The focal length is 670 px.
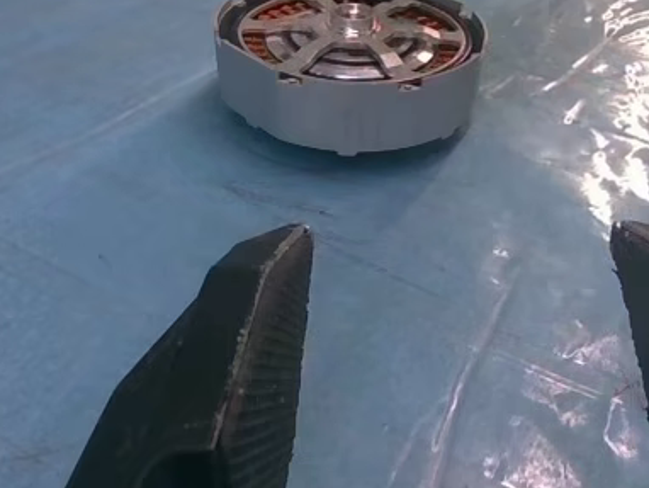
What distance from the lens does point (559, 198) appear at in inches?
8.06

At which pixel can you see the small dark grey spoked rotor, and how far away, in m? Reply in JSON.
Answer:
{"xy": [349, 45], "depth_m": 0.221}

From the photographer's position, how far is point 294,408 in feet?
0.34

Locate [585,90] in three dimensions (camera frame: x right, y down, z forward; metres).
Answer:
(0.106, -0.062, 0.258)

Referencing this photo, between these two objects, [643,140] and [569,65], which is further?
[569,65]

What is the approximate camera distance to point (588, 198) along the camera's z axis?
0.20 m

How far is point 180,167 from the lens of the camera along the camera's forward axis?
21.3 cm

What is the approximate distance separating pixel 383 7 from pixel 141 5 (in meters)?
0.13

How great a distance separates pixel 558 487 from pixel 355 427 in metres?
0.04

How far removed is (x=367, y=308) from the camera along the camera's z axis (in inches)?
6.68

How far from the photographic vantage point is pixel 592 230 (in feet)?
0.63

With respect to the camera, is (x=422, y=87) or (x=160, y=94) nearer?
(x=422, y=87)

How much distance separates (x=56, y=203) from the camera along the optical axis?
0.20m

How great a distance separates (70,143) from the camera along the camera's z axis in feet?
0.73

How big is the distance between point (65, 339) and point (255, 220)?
0.06 meters

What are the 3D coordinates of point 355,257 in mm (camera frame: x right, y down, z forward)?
(9, 4, 183)

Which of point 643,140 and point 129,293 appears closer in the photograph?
point 129,293

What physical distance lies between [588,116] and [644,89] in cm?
4.1
